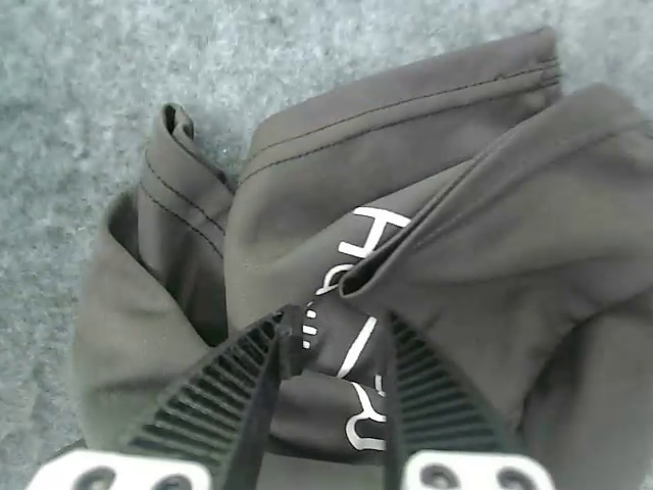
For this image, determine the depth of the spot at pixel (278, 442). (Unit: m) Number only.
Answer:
0.158
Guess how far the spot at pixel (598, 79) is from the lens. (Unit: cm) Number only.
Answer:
16.7
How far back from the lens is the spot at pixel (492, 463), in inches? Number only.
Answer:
2.9
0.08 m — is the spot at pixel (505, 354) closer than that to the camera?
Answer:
no
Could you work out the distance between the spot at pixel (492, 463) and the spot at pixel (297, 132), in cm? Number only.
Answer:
11.4
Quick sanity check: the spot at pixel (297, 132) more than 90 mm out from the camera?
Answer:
yes
